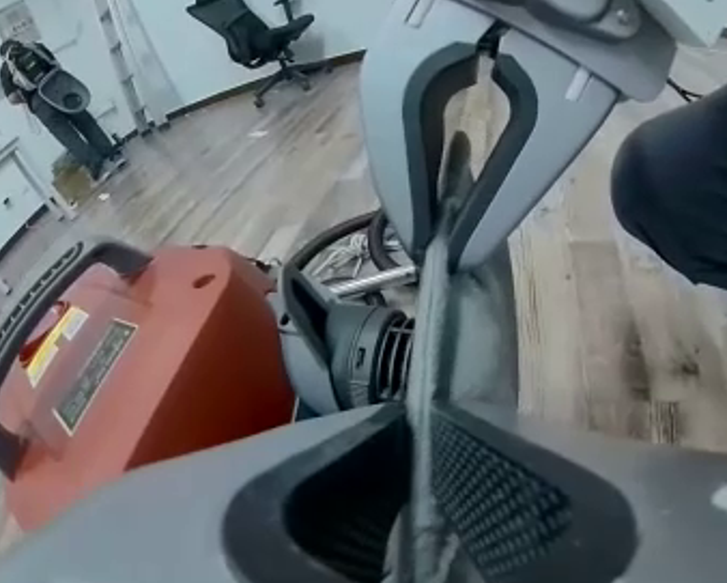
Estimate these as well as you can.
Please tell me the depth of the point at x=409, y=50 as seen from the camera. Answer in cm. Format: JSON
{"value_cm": 9.9}
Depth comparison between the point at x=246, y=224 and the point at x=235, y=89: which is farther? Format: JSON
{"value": "point at x=235, y=89"}
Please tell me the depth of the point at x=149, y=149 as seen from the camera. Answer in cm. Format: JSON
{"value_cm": 271.2}
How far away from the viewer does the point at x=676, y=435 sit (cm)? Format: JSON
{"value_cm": 34.2}
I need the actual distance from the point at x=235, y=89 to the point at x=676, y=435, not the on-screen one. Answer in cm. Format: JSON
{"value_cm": 392.6}
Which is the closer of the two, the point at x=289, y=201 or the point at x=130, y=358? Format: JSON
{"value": "point at x=130, y=358"}
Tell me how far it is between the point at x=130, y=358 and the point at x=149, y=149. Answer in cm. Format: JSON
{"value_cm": 352.7}
